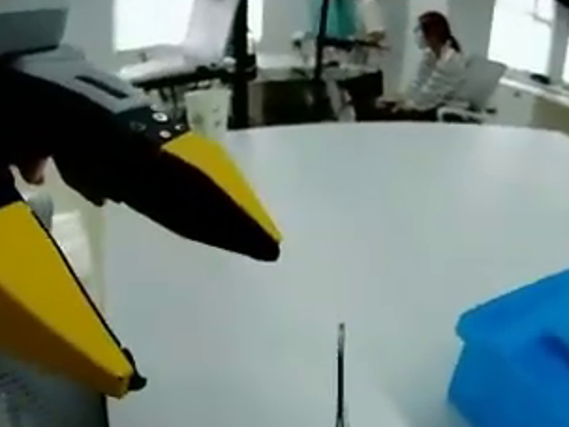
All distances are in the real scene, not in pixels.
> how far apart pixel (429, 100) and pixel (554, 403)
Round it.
2.07 meters.
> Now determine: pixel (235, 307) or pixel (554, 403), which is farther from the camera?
Pixel (235, 307).
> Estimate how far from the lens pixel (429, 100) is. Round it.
1.96 meters.
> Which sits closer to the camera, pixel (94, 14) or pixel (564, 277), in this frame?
Pixel (564, 277).
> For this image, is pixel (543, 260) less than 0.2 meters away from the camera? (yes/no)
No.
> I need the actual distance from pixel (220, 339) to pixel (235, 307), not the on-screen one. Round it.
0.03 meters.
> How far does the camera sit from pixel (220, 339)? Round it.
0.23 meters.
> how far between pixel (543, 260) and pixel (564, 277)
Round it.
0.13 meters.
